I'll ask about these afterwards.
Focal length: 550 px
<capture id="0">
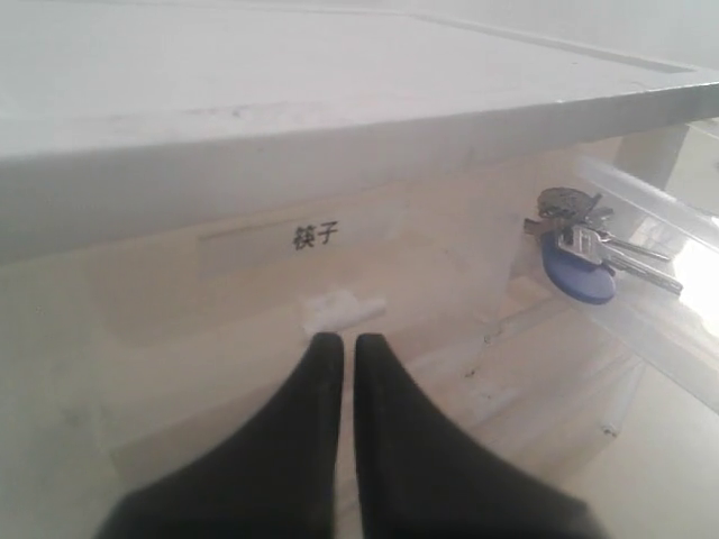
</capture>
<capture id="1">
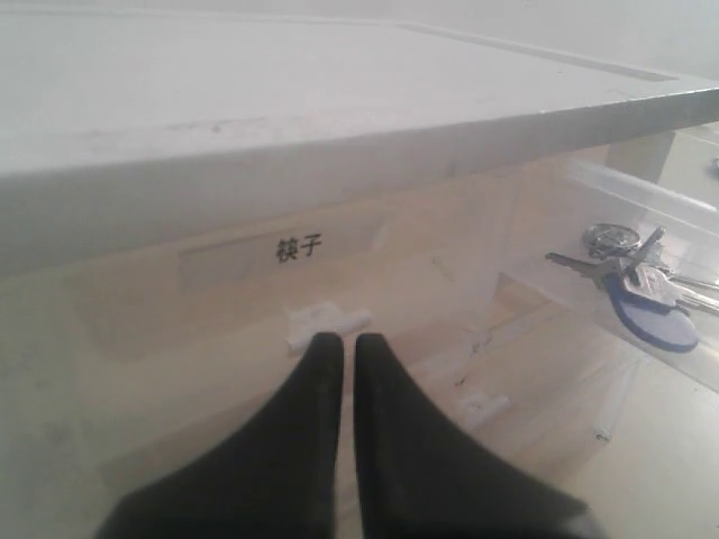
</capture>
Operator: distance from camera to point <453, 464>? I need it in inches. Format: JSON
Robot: {"answer_in": 2.5}
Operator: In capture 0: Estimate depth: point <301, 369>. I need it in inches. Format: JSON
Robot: {"answer_in": 3.8}
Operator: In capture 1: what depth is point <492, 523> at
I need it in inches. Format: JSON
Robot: {"answer_in": 1.9}
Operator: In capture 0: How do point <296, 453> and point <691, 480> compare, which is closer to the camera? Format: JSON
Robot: {"answer": "point <296, 453>"}
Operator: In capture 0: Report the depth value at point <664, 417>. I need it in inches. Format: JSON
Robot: {"answer_in": 15.3}
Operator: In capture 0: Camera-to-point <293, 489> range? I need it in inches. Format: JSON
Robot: {"answer_in": 2.3}
